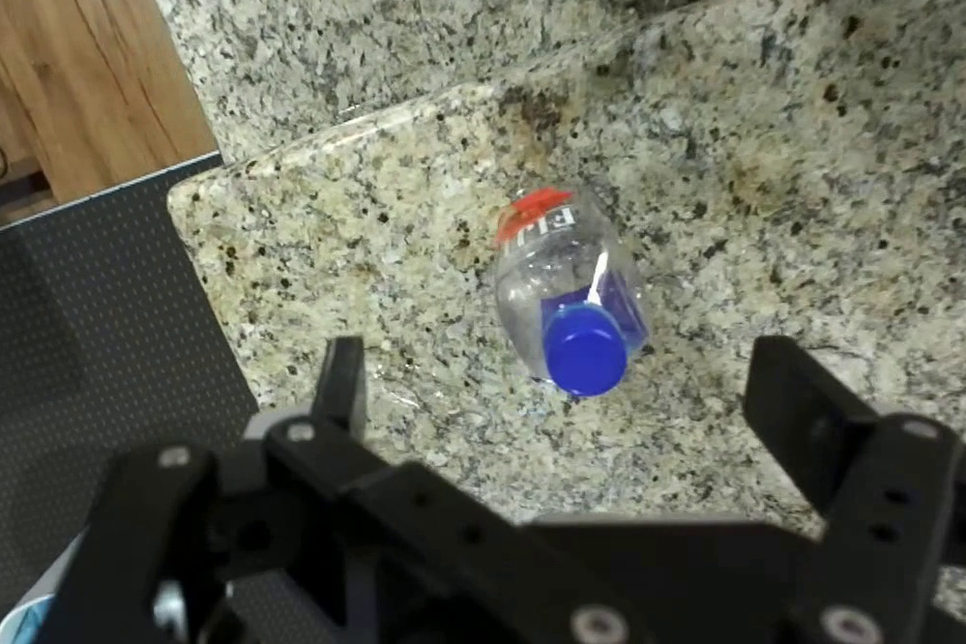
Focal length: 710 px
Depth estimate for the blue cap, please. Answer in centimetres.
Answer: 23.4 cm.
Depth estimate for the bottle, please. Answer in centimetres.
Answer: 28.8 cm.
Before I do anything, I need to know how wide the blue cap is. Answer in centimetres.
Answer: 2.6 cm.
